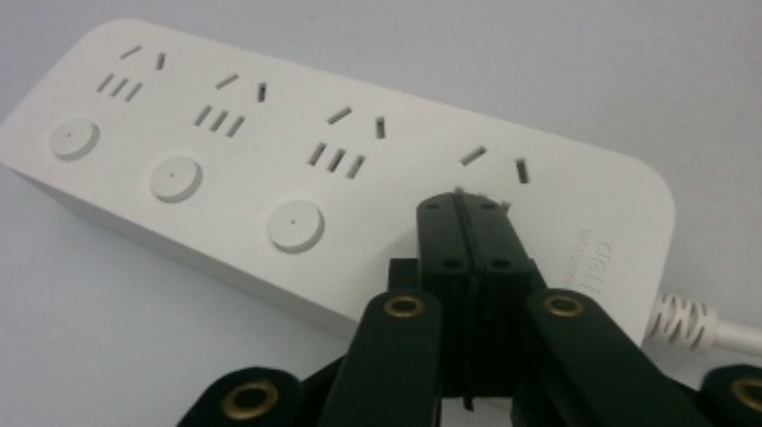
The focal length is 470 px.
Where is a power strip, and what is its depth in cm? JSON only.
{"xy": [261, 165], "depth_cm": 13.5}
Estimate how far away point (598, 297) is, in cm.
11.2
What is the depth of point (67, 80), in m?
0.16
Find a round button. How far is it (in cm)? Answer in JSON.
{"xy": [295, 220], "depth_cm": 12.3}
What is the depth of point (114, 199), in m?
0.14
